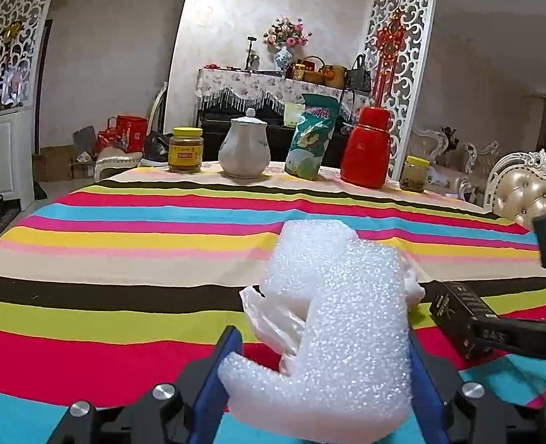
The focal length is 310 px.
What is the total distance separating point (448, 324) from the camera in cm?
26.0

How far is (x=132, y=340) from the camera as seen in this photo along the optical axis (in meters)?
0.225

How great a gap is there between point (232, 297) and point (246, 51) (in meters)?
2.737

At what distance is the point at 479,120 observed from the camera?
3625 millimetres

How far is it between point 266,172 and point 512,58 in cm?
452.5

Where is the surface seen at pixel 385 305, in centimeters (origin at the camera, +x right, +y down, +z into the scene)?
(4.2, 3.1, 10.7)

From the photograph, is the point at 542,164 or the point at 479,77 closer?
the point at 542,164

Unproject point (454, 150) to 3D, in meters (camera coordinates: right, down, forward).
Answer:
(2.345, -1.012, 3.489)

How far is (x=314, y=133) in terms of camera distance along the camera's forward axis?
2.655 ft

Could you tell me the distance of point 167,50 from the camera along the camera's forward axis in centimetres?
304.0

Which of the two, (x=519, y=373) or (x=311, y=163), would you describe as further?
(x=311, y=163)

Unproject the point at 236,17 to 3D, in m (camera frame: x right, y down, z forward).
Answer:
(-0.406, -1.879, 2.356)

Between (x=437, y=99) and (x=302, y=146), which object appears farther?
(x=437, y=99)

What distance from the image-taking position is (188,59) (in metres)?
2.382

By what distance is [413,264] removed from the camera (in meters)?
0.422

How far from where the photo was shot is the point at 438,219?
2.205 ft

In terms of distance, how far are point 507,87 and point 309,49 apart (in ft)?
11.657

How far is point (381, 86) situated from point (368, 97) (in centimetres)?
18.3

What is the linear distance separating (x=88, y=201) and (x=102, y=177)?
227.7cm

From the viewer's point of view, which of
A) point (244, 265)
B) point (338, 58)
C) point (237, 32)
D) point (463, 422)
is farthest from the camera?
point (338, 58)

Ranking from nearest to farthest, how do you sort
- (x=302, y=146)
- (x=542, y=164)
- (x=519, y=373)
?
1. (x=519, y=373)
2. (x=302, y=146)
3. (x=542, y=164)

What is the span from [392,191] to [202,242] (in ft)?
2.169

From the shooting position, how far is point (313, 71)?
2556 millimetres
